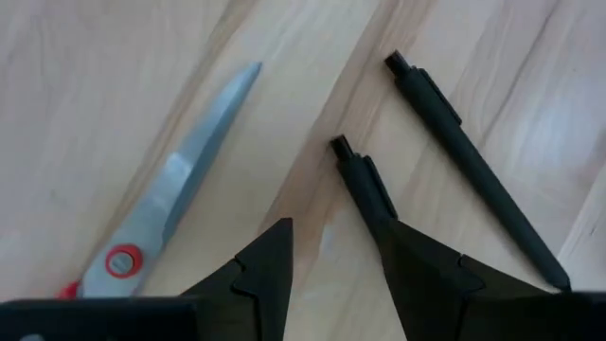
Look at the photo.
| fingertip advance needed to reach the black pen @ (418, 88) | 25 mm |
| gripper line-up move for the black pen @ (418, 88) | Right 33 mm, up 46 mm |
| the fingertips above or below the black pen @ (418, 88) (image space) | Below |
